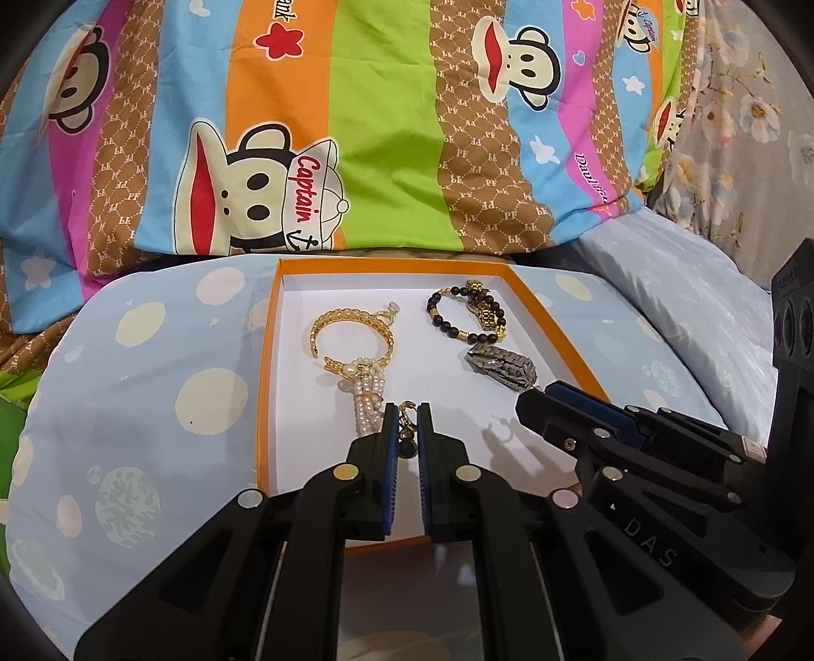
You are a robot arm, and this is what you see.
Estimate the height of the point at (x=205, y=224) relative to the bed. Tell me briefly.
It's 1.6cm up.
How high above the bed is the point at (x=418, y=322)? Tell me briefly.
It's 0.0cm up.
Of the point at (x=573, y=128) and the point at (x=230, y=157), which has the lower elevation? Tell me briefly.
It's the point at (x=230, y=157).
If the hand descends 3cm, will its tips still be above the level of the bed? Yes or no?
yes
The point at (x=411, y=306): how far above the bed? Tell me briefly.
Its height is 0.0cm.
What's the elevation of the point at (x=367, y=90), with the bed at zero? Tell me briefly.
It's 16.3cm up.
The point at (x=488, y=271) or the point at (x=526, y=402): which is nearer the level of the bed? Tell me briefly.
It's the point at (x=488, y=271).
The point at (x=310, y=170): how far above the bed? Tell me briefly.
It's 5.9cm up.
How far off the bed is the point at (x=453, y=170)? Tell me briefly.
Its height is 6.7cm.
